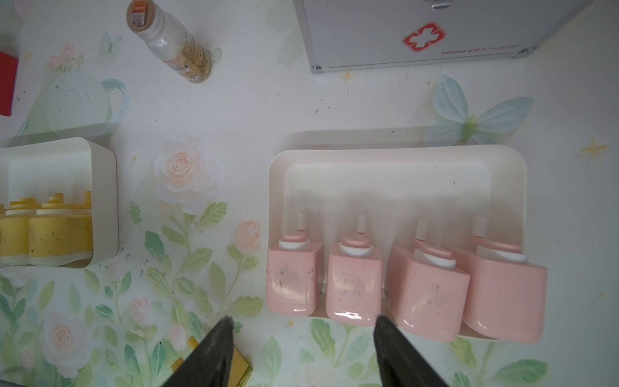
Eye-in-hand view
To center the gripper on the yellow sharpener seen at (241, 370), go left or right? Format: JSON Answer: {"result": "left"}
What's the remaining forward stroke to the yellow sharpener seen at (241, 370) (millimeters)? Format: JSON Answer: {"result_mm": 109}
